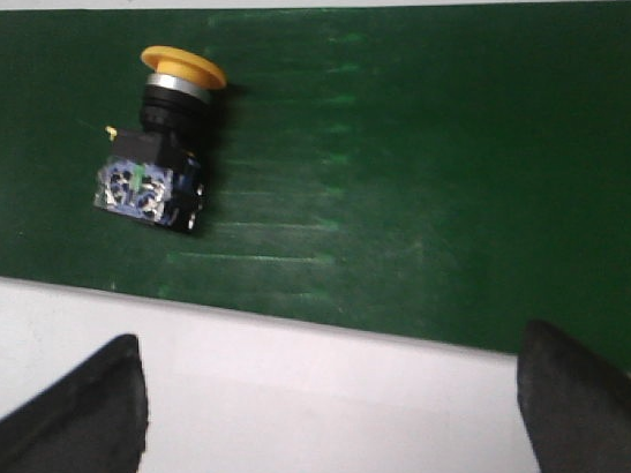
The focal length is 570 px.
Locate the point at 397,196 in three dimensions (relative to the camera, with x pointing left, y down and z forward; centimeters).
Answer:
(-3.5, -1.7, 24.5)

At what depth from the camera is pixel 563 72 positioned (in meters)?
0.236

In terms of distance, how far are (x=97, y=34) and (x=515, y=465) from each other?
30.8cm

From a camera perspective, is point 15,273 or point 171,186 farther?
point 15,273

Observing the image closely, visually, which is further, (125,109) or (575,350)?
(125,109)

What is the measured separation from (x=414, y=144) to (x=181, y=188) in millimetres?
105

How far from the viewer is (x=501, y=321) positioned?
0.223m

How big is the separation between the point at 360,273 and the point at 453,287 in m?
0.039

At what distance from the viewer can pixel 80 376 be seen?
96mm

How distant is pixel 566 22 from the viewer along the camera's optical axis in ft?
0.785

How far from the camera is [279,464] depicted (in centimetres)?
30.4

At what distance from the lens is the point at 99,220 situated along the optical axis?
28.4 centimetres

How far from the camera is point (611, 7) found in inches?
9.26

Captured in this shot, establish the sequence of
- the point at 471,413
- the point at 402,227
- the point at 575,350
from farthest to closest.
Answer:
the point at 471,413
the point at 402,227
the point at 575,350

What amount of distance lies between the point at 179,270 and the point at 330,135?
0.308 feet

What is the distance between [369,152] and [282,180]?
0.042 meters

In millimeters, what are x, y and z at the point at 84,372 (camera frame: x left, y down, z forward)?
(38, 23, 97)

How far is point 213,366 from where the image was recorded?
1.070ft

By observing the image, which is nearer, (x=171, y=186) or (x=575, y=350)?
(x=575, y=350)

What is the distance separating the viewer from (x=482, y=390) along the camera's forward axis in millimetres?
285

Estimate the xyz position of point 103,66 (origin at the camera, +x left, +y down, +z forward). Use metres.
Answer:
(0.113, -0.091, 0.304)

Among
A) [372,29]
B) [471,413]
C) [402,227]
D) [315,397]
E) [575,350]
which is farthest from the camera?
[315,397]

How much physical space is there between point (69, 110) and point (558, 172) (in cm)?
24.5
